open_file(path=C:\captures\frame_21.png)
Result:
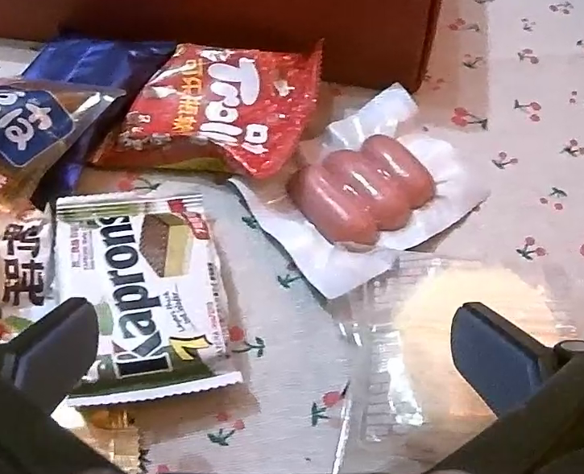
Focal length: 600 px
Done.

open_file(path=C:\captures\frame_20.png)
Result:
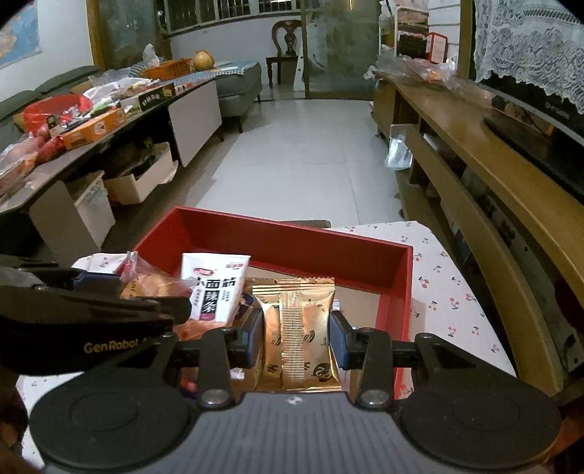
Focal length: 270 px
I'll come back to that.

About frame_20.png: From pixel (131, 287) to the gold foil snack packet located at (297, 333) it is 11.9 cm.
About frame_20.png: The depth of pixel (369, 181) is 103.4 cm.
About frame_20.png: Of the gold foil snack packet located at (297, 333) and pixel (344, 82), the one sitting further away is pixel (344, 82).
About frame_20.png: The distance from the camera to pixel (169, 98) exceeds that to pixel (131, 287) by 60.7 cm.
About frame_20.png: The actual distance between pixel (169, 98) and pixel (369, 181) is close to 82.7 cm.
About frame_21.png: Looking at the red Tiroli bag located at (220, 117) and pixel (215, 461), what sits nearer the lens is pixel (215, 461).
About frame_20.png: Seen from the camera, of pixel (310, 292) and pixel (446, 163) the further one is pixel (446, 163).
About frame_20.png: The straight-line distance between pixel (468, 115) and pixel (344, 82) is 206.5 cm.
